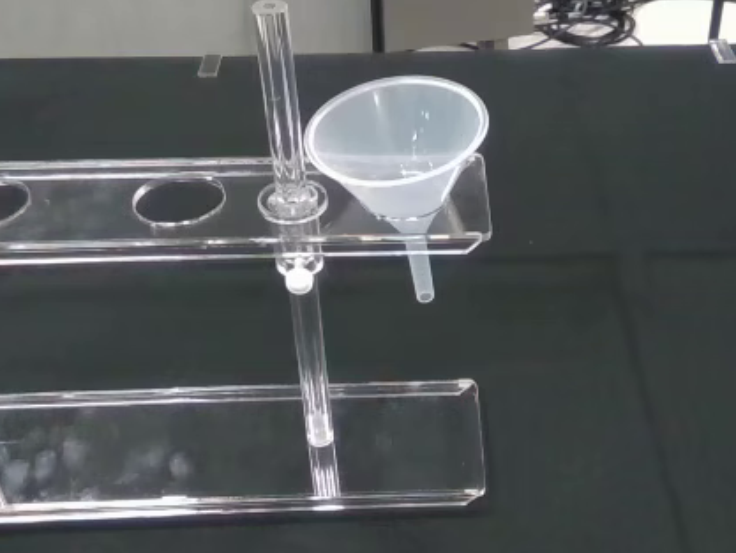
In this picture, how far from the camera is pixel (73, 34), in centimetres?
around 191.4 centimetres
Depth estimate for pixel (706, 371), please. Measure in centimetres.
around 69.6 centimetres
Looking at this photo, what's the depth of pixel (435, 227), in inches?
around 20.4 inches
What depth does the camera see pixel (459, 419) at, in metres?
around 0.672 metres
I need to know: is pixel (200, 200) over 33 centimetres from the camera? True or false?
true
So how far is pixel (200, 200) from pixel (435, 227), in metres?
around 0.126 metres
